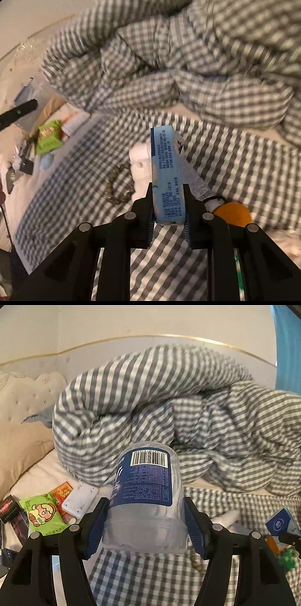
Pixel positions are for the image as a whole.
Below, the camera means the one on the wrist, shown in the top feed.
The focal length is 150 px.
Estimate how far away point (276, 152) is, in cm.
22.4
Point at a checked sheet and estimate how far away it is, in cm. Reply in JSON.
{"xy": [253, 170], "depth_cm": 22.6}
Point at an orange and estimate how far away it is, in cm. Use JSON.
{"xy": [233, 214], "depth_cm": 16.3}
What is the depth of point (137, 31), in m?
0.268
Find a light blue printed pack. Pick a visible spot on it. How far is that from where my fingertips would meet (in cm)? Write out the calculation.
Where the fingertips would meet: at (170, 190), depth ≈ 12.9 cm
Light blue printed pack: at (166, 161), depth ≈ 10.2 cm
Forward = object depth − fingertip depth = 10.2 − 12.9 = -2.7 cm
Right of the fingertips ≈ -0.3 cm
Down from the fingertips ≈ -2.8 cm
Total distance = √(forward² + right² + down²) = √((-2.7)² + (-0.3)² + (-2.8)²) = 3.9 cm
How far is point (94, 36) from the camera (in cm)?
24.5
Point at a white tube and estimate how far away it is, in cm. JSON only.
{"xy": [196, 180], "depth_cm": 23.6}
